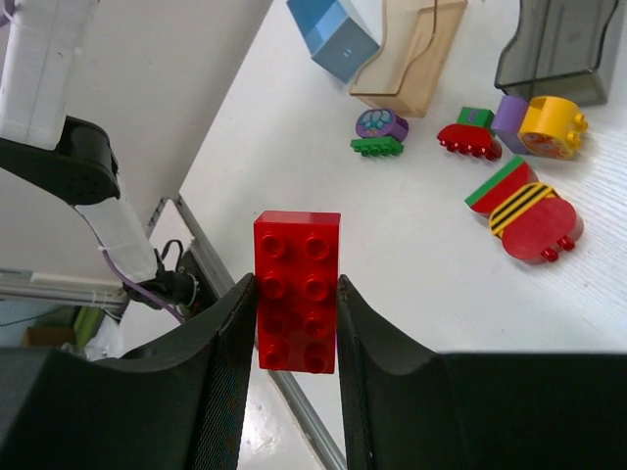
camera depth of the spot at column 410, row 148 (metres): 0.48
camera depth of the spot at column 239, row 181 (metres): 0.75
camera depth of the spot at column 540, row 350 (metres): 0.34
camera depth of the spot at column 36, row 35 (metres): 0.34
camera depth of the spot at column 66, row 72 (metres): 0.37
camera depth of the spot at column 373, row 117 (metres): 0.49
